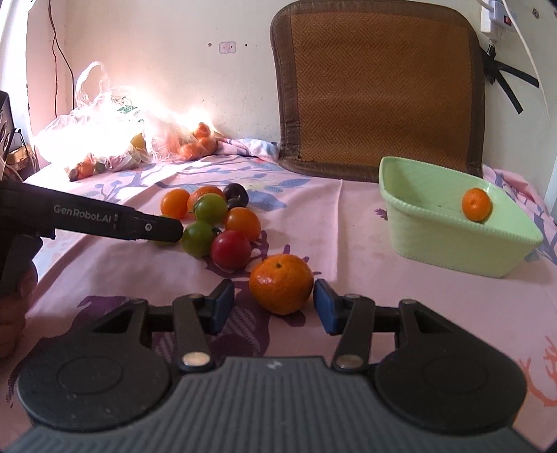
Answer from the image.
For the red tomato seen at (230, 250), the width is 3 cm.
In this photo, of the loose orange seen at (280, 288) and the red tomato seen at (230, 250), the more distant one is the red tomato.
The pale green tub seen at (435, 236) and the red tomato seen at (230, 250) sit about 16 cm from each other.
